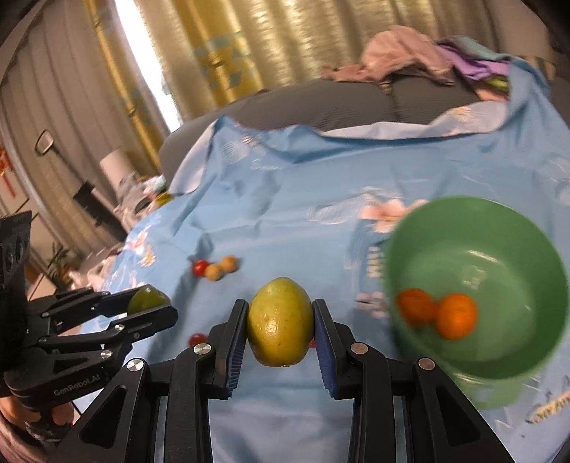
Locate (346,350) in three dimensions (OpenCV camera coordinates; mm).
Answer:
(24, 44, 76)

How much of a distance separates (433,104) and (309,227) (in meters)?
0.484

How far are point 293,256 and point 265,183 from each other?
229 mm

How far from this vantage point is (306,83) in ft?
1.886

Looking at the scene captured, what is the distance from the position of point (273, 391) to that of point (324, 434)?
0.200ft

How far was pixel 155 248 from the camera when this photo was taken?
433mm

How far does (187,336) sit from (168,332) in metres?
0.027

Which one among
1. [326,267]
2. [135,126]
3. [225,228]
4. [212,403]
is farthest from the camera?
[135,126]

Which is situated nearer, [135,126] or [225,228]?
[225,228]

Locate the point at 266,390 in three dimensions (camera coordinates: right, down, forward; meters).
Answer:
(-0.016, 0.144, 0.173)

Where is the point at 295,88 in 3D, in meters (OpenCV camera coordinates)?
(0.031, -0.419, 0.575)

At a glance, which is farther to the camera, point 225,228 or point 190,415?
point 225,228

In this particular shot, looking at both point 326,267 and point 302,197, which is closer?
point 326,267

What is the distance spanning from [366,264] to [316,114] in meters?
0.450

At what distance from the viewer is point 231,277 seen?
0.335 meters

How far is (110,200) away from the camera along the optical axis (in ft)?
4.127

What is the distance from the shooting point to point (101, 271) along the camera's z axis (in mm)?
629

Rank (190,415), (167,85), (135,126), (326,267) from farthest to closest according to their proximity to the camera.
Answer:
(135,126), (167,85), (326,267), (190,415)

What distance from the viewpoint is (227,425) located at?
14.3cm

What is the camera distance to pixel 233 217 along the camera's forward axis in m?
0.404

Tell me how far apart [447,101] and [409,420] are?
0.668 metres

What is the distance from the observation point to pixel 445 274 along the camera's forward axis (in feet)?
0.703

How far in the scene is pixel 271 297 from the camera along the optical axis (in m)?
0.106
